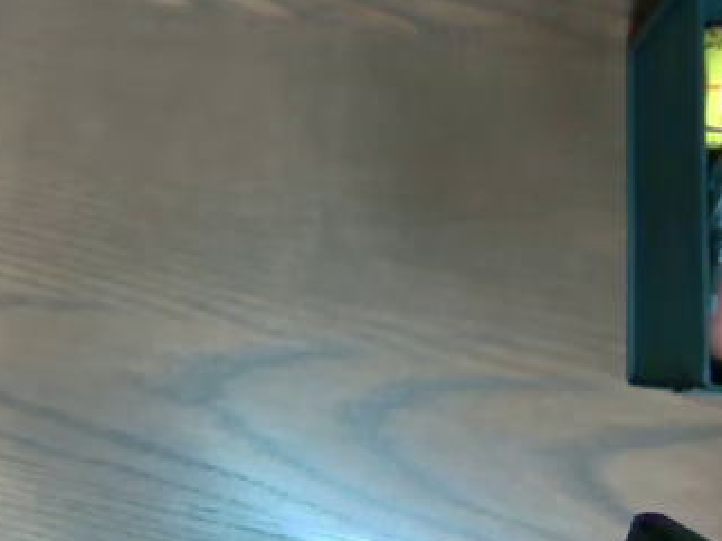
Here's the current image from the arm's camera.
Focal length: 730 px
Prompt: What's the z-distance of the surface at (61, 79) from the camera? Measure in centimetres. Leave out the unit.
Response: 41.7

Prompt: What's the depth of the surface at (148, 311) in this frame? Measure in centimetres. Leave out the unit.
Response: 39.8

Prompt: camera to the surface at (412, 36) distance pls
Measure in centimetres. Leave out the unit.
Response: 41.5

